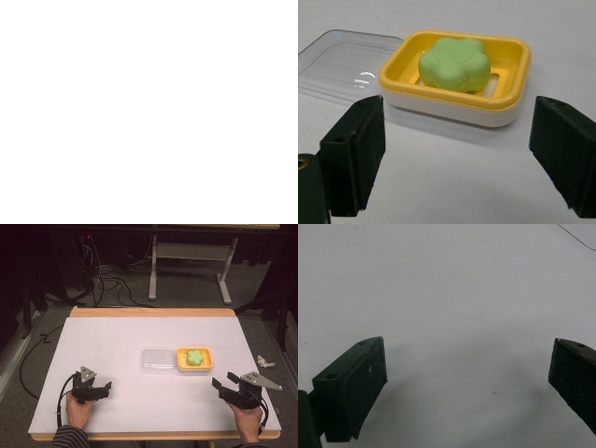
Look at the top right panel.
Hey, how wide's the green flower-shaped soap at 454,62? 0.063 m
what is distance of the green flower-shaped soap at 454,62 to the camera 0.220 m
